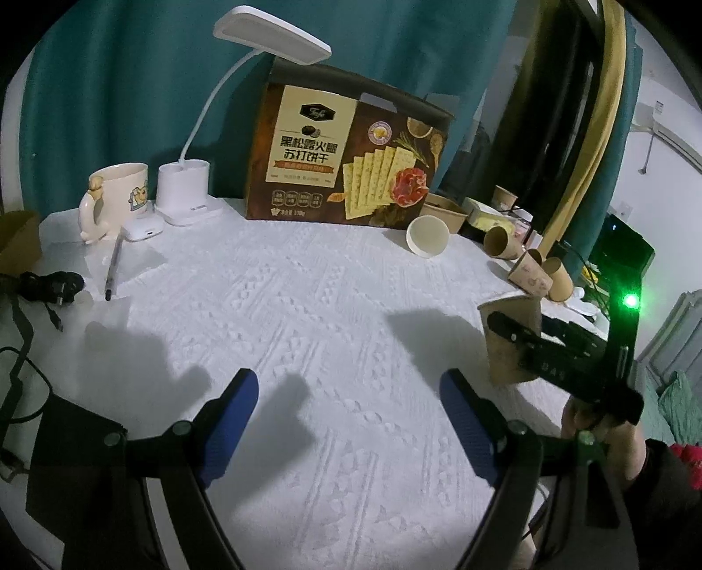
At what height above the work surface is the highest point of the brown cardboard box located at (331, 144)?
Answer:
9.4 in
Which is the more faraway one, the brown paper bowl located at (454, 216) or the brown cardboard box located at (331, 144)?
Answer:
the brown paper bowl
